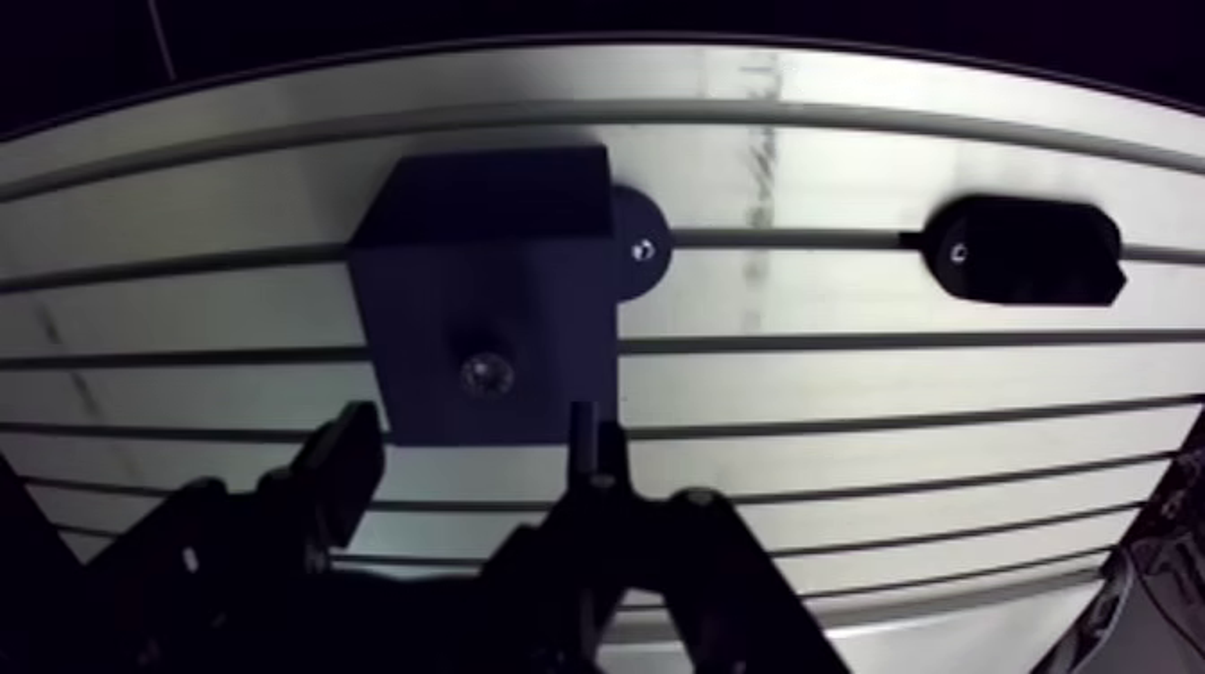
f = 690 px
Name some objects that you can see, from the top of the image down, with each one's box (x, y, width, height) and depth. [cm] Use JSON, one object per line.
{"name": "black plastic part", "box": [348, 147, 271, 299], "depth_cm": 18.5}
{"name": "black plastic part", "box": [920, 195, 206, 112], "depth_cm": 24.1}

